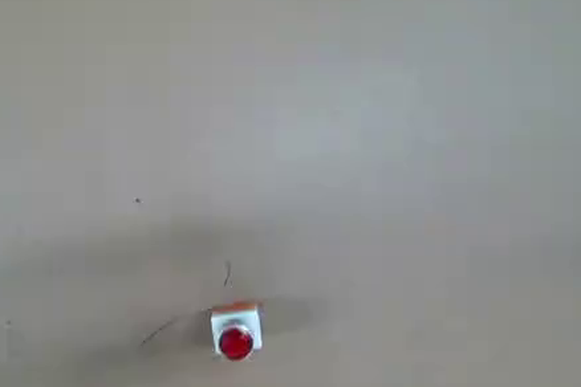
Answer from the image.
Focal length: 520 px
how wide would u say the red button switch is About 0.024 m
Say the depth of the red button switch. About 0.374 m
